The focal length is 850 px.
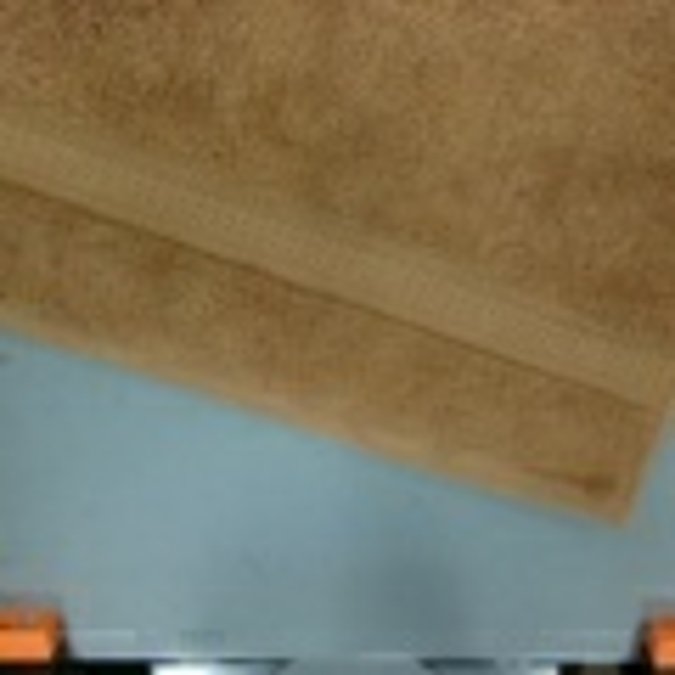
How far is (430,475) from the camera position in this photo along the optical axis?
0.360 meters

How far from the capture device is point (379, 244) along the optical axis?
0.312 metres

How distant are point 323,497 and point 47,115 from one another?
182 mm

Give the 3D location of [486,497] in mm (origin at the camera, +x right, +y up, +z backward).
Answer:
(52, -57, -364)

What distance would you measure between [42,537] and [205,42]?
218mm

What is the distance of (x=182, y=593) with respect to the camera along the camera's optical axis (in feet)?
1.256

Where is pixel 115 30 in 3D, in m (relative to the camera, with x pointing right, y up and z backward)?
(-0.082, 0.109, -0.283)

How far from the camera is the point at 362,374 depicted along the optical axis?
13.14 inches

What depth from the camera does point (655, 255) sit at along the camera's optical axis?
12.30 inches

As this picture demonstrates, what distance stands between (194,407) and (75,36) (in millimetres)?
143

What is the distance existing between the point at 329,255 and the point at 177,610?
0.182 meters

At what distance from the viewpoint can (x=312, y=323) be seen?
12.81 inches

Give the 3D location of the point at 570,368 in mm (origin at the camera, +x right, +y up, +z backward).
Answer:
(80, -2, -332)

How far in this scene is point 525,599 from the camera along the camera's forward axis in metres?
0.384

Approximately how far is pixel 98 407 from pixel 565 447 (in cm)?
19.0

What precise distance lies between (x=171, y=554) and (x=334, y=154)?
0.189 m

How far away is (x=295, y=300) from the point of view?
32.2 centimetres

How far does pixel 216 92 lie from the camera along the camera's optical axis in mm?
291
